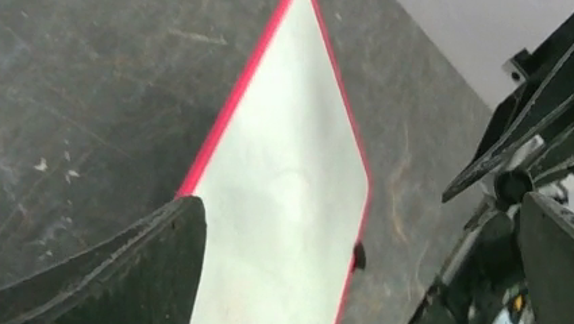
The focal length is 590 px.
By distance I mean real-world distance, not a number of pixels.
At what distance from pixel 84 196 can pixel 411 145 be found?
0.418m

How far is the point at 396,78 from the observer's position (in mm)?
813

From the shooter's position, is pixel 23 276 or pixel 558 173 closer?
pixel 558 173

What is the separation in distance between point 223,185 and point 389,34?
56.1 centimetres

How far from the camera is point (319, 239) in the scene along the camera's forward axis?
521 millimetres

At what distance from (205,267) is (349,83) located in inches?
18.04

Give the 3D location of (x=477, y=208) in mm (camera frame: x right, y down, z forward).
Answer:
(249, 61, 743)

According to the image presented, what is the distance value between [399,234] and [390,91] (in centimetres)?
21.5

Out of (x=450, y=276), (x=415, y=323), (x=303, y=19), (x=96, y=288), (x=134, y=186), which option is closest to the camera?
(x=96, y=288)

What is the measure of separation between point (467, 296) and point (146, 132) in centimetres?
40.7

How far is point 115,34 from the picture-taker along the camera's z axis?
612 mm

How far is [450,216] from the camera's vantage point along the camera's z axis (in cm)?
74.5

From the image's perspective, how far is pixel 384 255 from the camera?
0.660 metres

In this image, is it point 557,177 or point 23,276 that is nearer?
point 557,177

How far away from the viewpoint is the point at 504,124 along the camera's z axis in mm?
300

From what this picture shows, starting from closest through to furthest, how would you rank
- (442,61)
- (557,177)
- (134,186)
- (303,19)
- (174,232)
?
(174,232) < (557,177) < (303,19) < (134,186) < (442,61)

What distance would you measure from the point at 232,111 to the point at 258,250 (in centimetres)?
10.3

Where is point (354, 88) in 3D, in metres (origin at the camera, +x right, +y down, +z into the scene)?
(0.090, -0.097, 0.759)

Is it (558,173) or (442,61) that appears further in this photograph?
(442,61)

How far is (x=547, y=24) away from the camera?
820 mm

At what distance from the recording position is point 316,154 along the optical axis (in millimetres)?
508

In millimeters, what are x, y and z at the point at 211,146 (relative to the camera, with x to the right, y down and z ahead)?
(-43, -10, 355)

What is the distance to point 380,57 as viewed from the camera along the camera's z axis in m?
0.820
